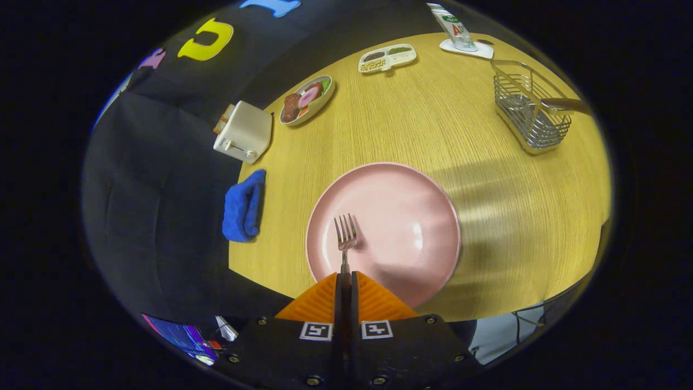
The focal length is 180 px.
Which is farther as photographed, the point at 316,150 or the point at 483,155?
the point at 316,150

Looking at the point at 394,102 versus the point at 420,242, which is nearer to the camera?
the point at 420,242

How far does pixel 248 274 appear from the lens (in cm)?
38.3

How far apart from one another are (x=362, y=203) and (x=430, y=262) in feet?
0.402

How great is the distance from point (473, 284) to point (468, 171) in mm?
146

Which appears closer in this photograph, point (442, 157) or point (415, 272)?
point (415, 272)

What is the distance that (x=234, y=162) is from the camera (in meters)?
0.870

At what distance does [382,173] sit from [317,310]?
18.8cm

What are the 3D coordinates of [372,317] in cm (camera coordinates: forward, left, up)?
(7.6, -1.4, -7.4)

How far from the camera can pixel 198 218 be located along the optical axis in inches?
25.56

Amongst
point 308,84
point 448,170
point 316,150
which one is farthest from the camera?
point 308,84

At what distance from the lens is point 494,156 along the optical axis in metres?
0.159

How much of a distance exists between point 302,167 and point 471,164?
0.299 meters

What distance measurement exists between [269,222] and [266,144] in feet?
0.874

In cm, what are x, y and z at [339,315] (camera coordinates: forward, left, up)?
(7.8, 0.4, -7.5)

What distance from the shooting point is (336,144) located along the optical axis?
32.1 centimetres

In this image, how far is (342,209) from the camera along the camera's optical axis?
0.843ft

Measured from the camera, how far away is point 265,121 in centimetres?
51.4

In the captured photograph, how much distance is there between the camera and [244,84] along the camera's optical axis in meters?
0.559

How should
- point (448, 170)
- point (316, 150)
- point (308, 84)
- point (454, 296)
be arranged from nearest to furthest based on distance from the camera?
point (454, 296) → point (448, 170) → point (316, 150) → point (308, 84)

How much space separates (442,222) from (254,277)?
16.77 inches

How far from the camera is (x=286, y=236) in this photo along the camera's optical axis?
327 mm

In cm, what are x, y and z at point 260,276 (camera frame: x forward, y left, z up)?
(34.7, 20.0, -21.3)
